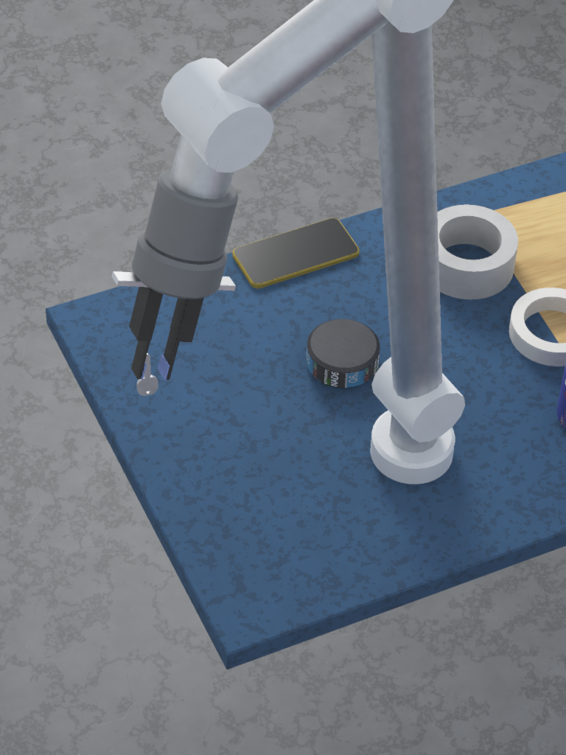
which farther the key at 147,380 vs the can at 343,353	can
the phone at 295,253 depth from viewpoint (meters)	2.5
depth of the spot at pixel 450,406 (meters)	2.2
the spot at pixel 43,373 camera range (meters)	3.4
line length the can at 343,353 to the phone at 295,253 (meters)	0.2
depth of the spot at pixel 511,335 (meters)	2.5
